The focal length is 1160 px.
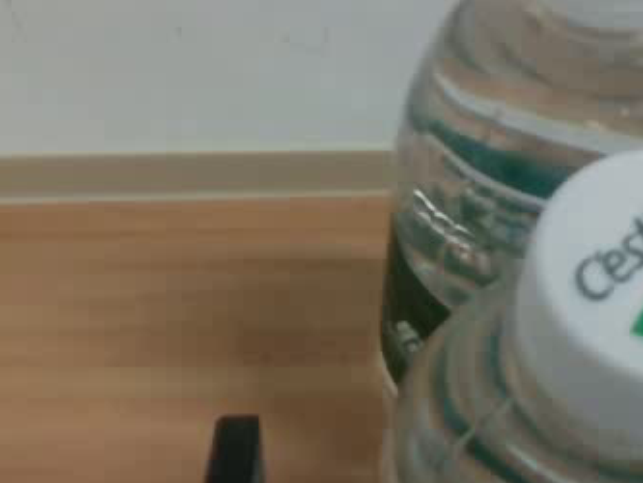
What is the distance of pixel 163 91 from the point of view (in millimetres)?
373

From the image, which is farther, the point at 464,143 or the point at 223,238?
the point at 223,238

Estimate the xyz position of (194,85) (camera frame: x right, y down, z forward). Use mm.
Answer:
(-40, -49, 374)

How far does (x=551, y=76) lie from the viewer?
0.186 meters

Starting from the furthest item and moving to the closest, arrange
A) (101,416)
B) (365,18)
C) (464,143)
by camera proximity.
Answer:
1. (365,18)
2. (101,416)
3. (464,143)

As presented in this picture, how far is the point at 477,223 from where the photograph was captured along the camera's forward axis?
0.205m

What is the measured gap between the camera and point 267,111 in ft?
1.213

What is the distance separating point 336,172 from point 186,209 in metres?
0.047

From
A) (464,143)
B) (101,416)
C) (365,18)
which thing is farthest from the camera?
(365,18)

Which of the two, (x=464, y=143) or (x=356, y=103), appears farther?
(x=356, y=103)

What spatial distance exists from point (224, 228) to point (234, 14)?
7.9 cm

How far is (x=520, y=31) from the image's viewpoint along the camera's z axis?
0.611 ft

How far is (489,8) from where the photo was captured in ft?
0.634

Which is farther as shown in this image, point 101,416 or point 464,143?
point 101,416

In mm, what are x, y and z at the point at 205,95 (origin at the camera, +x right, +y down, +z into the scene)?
(-37, -46, 372)

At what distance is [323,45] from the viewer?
1.256ft

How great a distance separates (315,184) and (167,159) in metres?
0.046

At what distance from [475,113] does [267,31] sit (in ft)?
0.655

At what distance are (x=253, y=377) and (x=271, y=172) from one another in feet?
0.216

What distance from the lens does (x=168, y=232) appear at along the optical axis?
0.353 metres

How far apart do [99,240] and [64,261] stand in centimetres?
1.2

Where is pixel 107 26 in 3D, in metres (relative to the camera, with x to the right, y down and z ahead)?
(-0.070, -0.070, 0.386)

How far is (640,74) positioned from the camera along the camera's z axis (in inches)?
7.24
